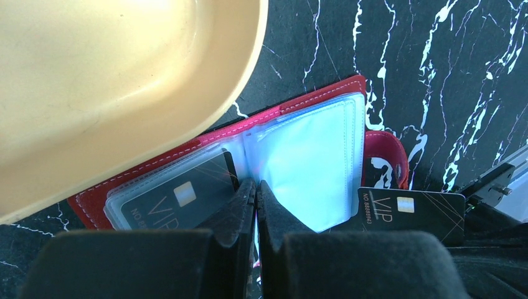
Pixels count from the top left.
Horizontally, the black VIP credit card located at (395, 210) is offset from the gripper to the right.
The left/right displacement of the tan tray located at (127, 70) relative to the tool tip is 4 cm left.
The tan tray is at a depth of 10 cm.
